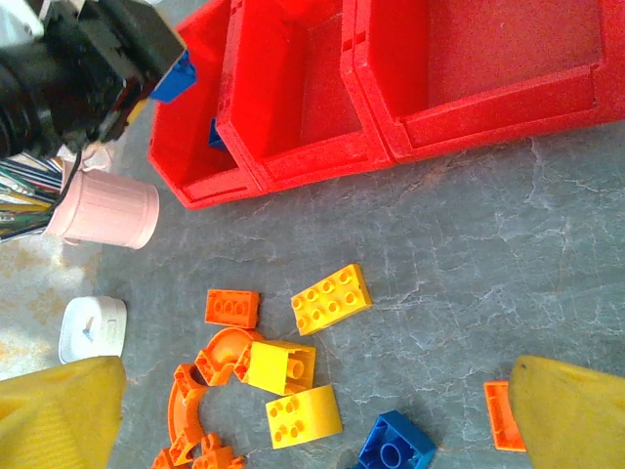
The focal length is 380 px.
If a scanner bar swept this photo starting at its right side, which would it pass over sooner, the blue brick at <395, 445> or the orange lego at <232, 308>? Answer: the blue brick
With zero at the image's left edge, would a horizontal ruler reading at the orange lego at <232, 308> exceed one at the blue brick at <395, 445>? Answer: no
